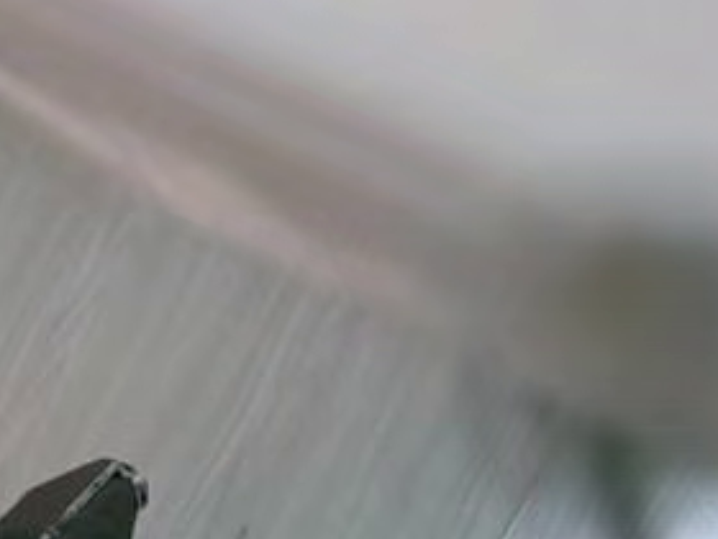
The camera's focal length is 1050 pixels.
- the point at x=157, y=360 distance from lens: 23.7 in
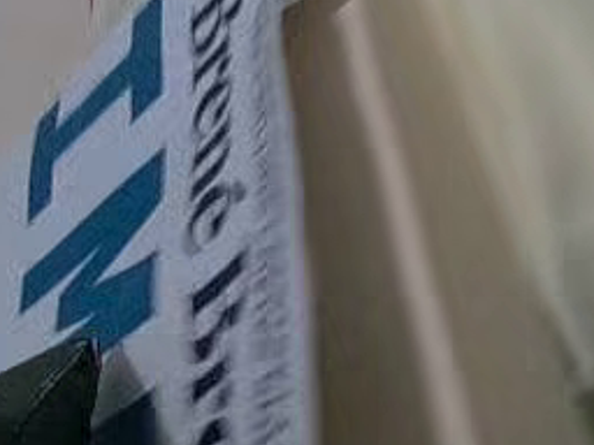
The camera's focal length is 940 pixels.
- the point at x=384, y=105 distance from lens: 4.3 in
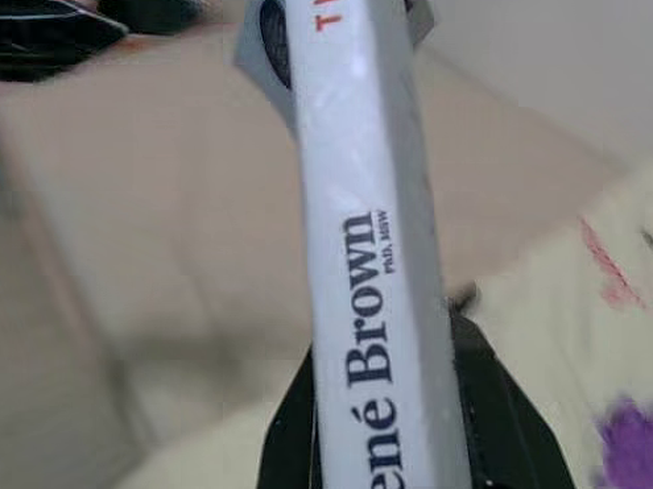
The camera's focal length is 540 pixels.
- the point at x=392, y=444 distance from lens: 2.4 in
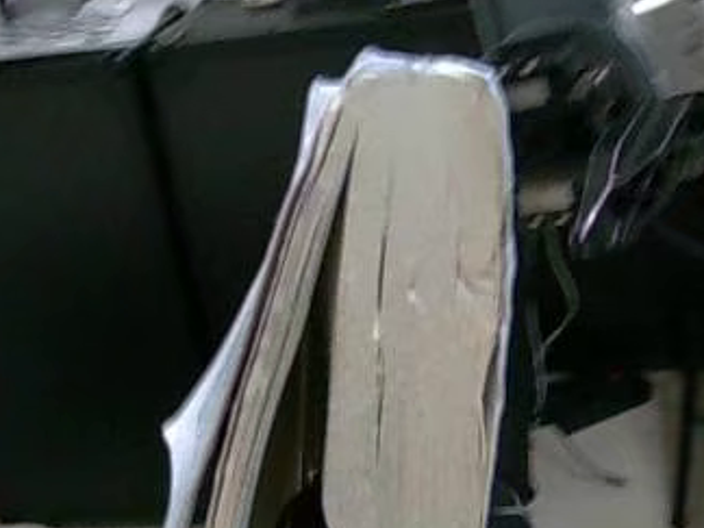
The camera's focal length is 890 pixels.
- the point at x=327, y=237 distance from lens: 3.5 in
